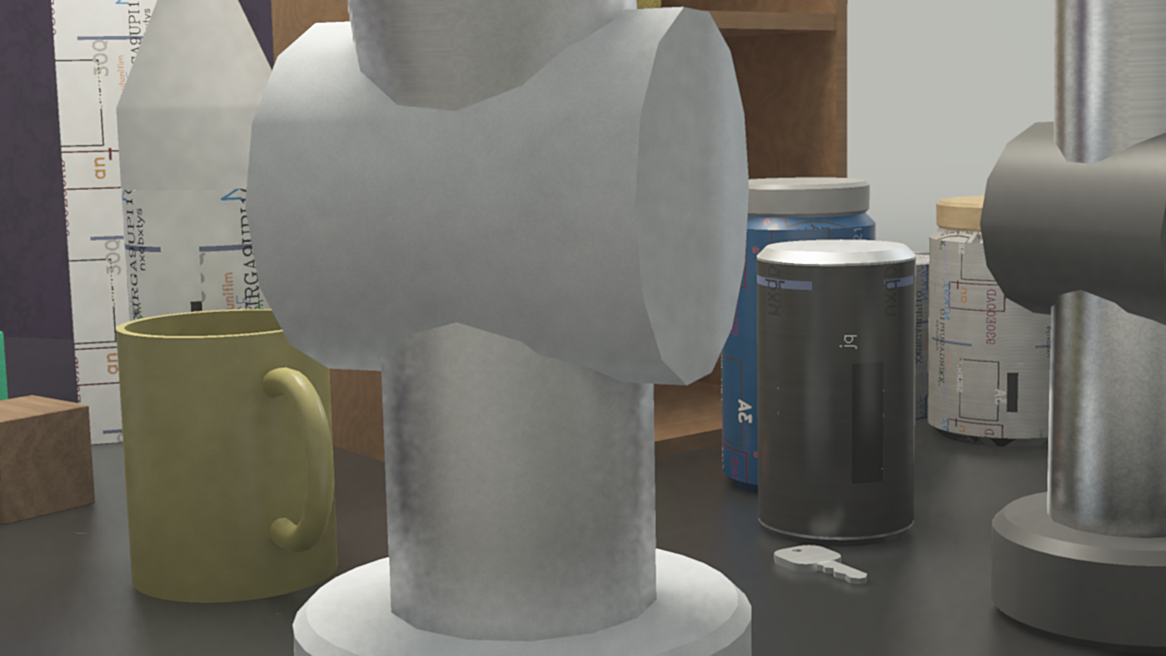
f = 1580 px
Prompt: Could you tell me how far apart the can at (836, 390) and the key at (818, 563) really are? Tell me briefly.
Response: It's about 7.1 cm.

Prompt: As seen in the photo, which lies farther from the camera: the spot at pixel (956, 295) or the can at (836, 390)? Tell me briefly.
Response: The spot at pixel (956, 295) is farther.

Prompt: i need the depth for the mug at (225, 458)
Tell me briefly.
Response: 58.9 cm or so.

